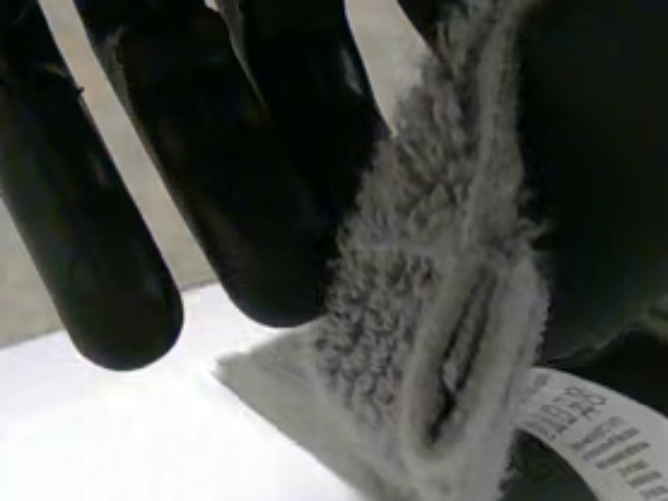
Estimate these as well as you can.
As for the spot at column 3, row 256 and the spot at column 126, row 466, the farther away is the spot at column 3, row 256.
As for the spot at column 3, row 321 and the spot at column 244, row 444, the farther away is the spot at column 3, row 321.
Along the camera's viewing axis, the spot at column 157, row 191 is 63.9 cm out.
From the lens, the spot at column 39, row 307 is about 64.4 cm away.
